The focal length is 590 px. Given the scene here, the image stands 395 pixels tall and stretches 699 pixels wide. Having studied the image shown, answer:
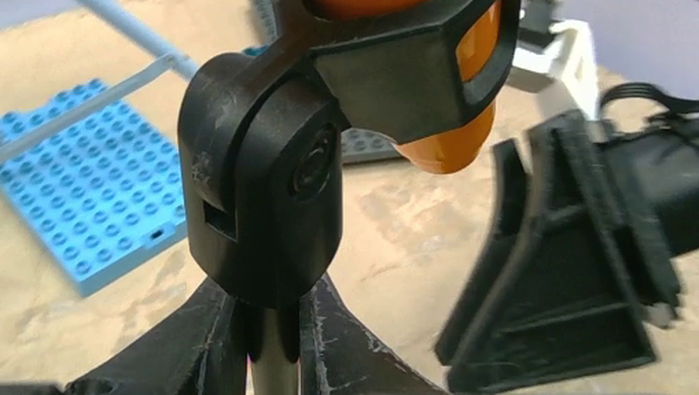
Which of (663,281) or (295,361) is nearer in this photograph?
(295,361)

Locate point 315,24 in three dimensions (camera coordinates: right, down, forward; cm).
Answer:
(-0.5, -2.7, 9.0)

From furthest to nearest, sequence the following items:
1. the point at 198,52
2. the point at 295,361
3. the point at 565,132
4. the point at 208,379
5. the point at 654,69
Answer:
the point at 654,69 > the point at 198,52 > the point at 565,132 > the point at 295,361 > the point at 208,379

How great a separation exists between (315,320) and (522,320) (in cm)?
17.1

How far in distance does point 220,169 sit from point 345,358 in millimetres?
33

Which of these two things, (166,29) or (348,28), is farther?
(166,29)

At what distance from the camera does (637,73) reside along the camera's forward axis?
690mm

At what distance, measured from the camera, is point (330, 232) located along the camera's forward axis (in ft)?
0.34

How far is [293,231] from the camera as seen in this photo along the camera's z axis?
0.10m

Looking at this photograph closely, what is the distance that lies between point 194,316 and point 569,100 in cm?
21.4

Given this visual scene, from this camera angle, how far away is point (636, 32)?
67.0cm

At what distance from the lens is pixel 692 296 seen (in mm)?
471

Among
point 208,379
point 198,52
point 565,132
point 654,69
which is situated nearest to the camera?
point 208,379

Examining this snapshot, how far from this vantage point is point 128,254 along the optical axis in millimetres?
397

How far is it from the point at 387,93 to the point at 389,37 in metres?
0.01

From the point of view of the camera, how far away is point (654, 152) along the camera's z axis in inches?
10.29

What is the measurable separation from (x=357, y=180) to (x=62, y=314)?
251mm

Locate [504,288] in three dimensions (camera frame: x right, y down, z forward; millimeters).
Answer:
(63, 37, 249)

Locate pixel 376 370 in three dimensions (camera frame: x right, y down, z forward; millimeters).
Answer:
(3, 23, 80)

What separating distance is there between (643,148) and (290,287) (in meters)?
0.21

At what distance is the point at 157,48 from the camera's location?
387 millimetres

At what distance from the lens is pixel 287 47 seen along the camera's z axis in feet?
0.29
